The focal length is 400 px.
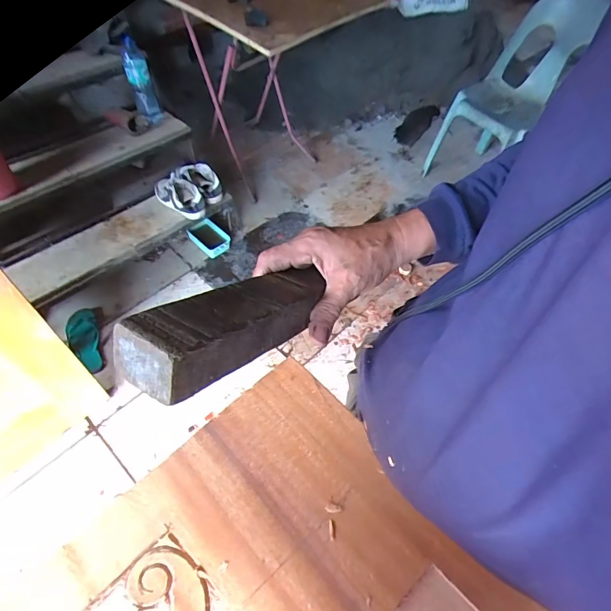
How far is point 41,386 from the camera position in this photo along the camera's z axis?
1.075 meters

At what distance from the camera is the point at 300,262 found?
14.44 inches

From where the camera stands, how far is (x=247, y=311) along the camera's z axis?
297mm

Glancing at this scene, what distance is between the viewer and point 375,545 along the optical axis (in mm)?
327

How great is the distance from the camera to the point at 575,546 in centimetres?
20.4

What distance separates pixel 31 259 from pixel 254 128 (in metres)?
1.223

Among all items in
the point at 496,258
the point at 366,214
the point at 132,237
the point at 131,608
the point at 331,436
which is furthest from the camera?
the point at 366,214

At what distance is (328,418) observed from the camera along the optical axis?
386 mm

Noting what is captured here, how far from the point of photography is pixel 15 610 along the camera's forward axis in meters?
0.948

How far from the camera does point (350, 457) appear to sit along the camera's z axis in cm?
36.5

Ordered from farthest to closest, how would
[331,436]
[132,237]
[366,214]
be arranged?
[366,214], [132,237], [331,436]

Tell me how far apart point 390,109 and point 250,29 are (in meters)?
1.546

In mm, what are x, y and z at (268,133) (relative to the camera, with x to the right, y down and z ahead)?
(-188, -871, 2027)

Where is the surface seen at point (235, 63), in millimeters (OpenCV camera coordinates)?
(-246, -857, 1411)

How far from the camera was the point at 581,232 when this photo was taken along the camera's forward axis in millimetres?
191

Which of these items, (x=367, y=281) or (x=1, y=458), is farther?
(x=1, y=458)

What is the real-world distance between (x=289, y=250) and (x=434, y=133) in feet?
6.492

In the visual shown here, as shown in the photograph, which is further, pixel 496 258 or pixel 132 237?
pixel 132 237

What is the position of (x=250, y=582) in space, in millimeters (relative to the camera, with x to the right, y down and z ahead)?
(-42, 213, 307)

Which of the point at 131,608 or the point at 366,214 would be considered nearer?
the point at 131,608

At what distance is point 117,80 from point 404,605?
154.5 centimetres

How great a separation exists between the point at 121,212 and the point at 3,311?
618mm

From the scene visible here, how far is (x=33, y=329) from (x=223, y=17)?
891 millimetres
